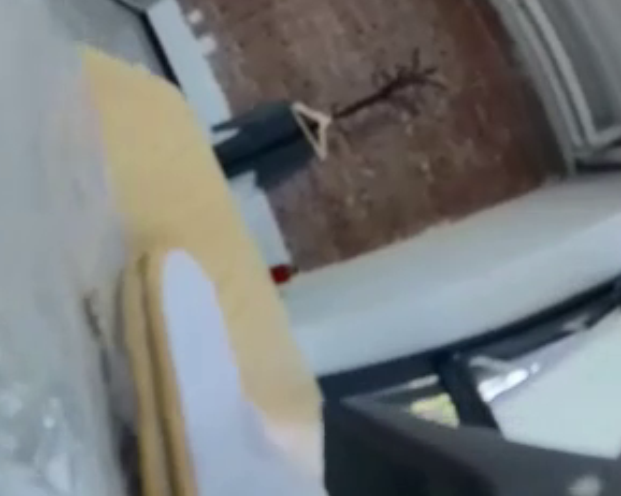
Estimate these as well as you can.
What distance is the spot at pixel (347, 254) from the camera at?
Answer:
roughly 99.5 in
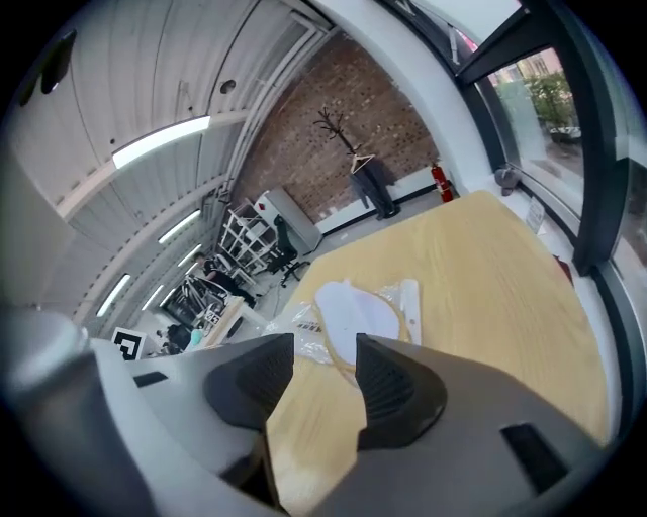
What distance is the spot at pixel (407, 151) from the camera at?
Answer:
roughly 65.6 in
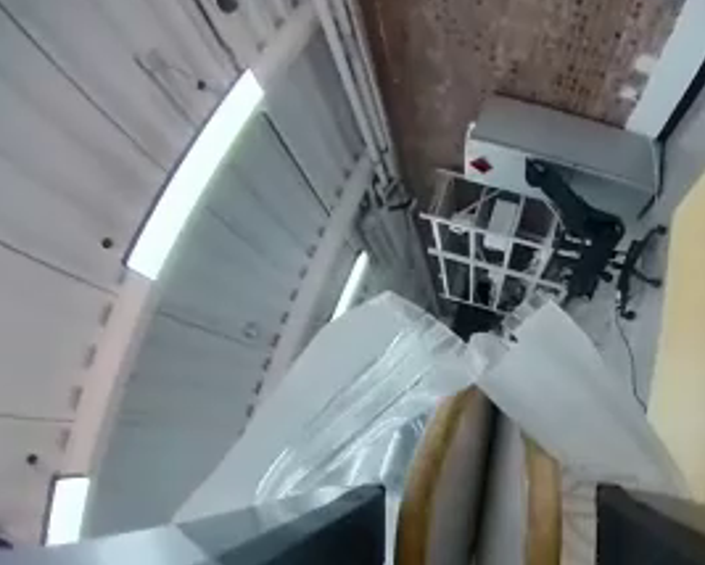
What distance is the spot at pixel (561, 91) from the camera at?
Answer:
roughly 101.5 in
